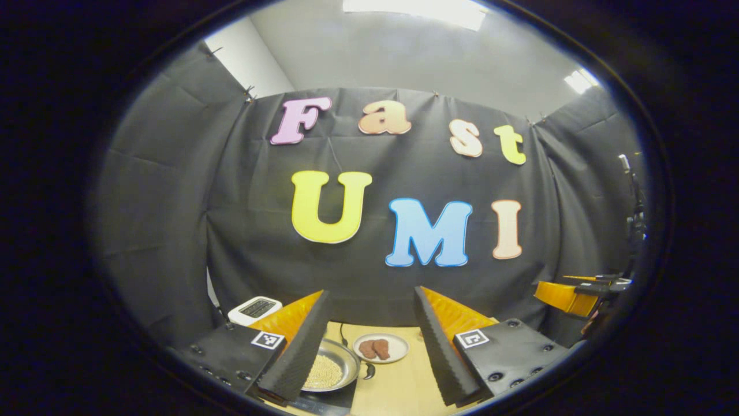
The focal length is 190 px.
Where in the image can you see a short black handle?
[369,370]

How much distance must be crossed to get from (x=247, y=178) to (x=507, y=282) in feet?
4.656

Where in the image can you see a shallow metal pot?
(344, 364)

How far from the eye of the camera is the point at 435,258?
0.709 metres

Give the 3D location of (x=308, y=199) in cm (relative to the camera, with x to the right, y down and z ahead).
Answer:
(-25.7, -5.2, 75.0)

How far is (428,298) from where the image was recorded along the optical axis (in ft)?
0.399

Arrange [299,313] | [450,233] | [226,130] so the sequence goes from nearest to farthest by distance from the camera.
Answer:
[299,313]
[450,233]
[226,130]

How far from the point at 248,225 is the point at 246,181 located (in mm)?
249

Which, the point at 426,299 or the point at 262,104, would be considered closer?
the point at 426,299

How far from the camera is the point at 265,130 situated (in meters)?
0.837

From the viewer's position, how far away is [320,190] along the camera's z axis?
0.765 meters

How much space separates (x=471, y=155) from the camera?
2.536ft

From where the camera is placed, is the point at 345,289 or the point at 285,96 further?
the point at 285,96

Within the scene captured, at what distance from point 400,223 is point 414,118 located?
24.67 inches

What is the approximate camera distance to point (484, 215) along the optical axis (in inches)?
27.82

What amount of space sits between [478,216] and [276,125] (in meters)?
1.176

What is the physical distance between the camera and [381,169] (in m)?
0.775

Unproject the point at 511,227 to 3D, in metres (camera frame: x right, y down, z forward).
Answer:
(0.677, 0.094, 0.680)

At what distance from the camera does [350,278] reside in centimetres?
72.2

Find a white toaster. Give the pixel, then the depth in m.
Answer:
(254, 309), 0.488 m

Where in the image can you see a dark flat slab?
[323,403]
